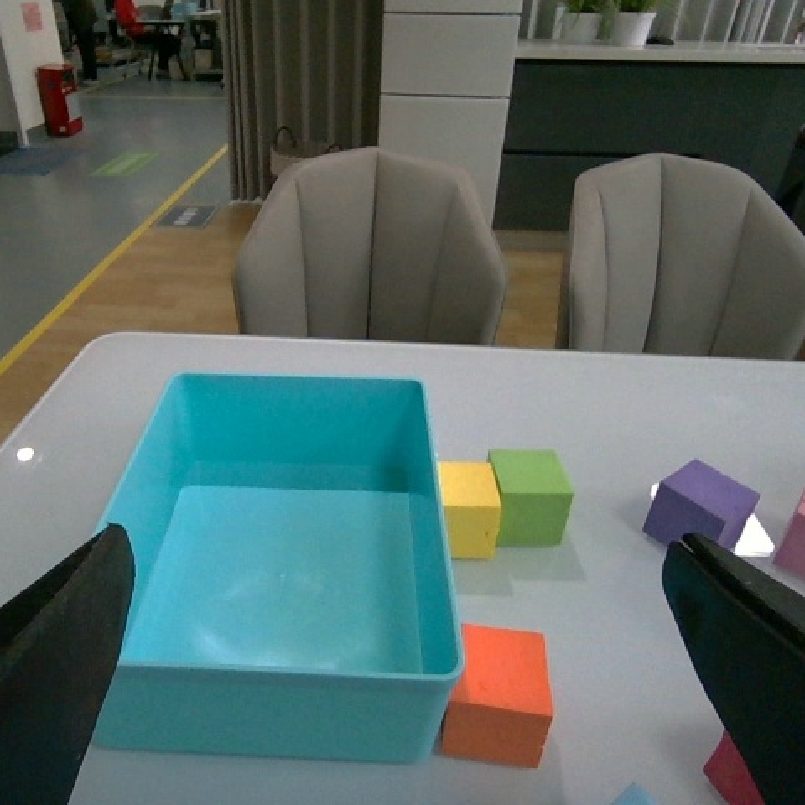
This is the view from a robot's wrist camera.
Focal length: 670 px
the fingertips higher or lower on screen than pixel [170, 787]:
higher
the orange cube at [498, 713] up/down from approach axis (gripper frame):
down by 11 inches
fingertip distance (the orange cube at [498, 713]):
14 inches
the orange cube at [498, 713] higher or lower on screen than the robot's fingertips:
lower
